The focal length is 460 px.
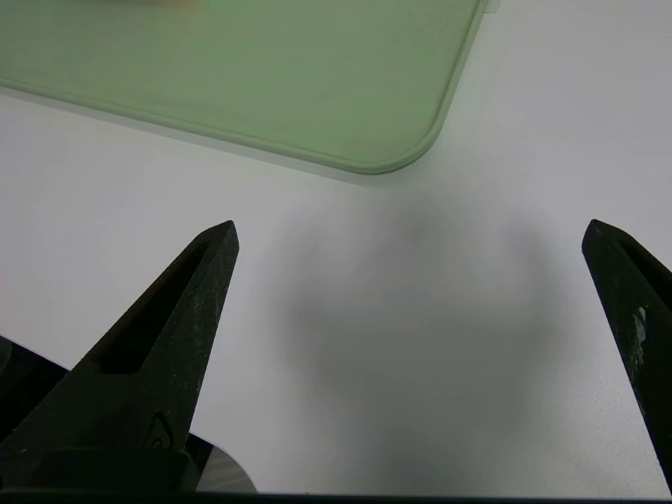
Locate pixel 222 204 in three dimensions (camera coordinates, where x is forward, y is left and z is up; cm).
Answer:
(24.7, 6.0, 2.6)

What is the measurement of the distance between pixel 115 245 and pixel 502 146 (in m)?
0.213

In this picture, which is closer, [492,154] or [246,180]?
[492,154]

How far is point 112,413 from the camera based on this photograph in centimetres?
6.8

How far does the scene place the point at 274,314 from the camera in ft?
0.722

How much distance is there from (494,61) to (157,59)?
20.3 cm

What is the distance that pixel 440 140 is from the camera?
0.219 m

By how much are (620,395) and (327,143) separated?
0.570ft

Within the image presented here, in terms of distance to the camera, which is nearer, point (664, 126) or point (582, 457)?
point (582, 457)

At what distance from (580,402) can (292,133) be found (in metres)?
0.185

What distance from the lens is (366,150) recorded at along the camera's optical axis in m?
0.228

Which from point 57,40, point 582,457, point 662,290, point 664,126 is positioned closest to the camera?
point 662,290

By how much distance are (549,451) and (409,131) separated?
154 mm

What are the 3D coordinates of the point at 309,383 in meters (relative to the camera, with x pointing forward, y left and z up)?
(0.205, 0.011, -0.059)

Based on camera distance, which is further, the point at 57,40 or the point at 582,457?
the point at 57,40

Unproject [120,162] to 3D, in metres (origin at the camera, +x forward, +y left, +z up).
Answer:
(0.278, 0.127, 0.053)

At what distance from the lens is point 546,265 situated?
18.8 centimetres

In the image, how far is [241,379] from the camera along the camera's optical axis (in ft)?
0.708

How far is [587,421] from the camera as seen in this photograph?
167 mm

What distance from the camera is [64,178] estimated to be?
0.288 meters

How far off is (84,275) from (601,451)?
0.875 ft

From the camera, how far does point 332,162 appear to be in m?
0.228

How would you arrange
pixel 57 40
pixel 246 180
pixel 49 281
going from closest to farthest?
1. pixel 246 180
2. pixel 49 281
3. pixel 57 40
